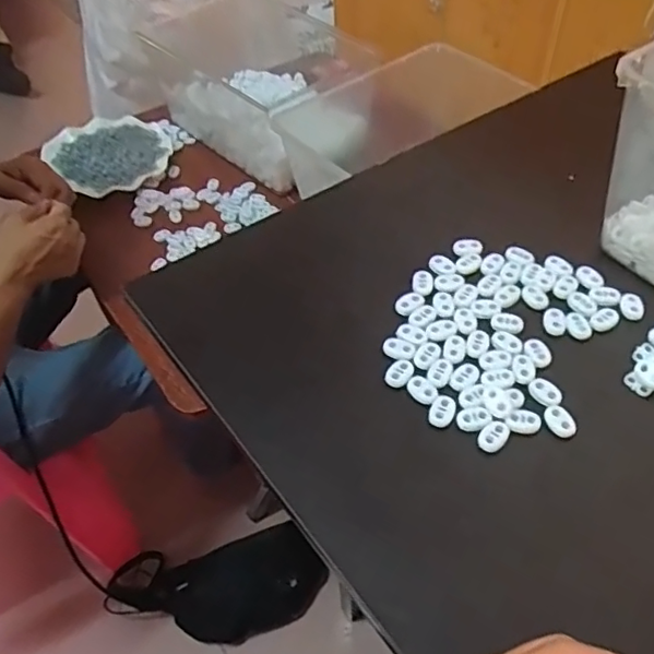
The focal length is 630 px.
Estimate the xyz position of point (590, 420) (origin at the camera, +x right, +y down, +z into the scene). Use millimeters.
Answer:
(169, 60, 389)

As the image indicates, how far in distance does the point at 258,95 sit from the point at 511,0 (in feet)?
1.365

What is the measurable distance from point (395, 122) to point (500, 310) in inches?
21.43

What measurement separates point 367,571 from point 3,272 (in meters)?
0.557

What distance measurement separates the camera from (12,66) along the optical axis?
2.337 metres

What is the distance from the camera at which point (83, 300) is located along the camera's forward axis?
1122 millimetres

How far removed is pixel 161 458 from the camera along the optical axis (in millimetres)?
1039

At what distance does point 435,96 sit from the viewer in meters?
0.894

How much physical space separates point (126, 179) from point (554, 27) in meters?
0.614

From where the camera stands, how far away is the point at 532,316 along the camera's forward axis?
444 millimetres

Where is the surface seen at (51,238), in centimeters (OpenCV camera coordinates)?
(-30.0, -9.5, 70.9)

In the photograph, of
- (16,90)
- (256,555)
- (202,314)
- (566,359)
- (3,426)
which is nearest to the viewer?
(566,359)

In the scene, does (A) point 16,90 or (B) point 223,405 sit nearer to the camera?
(B) point 223,405

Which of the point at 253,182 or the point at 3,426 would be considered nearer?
the point at 3,426

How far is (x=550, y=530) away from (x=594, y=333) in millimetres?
154

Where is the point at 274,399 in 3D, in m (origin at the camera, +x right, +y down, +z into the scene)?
(-0.048, 0.068, 0.587)

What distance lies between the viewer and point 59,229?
0.705 meters

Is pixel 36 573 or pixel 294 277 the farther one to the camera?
pixel 36 573

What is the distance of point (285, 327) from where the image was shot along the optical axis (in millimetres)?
589

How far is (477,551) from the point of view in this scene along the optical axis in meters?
0.339

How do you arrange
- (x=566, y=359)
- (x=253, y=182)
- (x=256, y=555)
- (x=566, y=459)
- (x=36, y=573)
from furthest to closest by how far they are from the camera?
(x=36, y=573)
(x=256, y=555)
(x=253, y=182)
(x=566, y=359)
(x=566, y=459)

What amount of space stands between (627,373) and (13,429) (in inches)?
28.34

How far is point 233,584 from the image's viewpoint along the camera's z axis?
1.011m
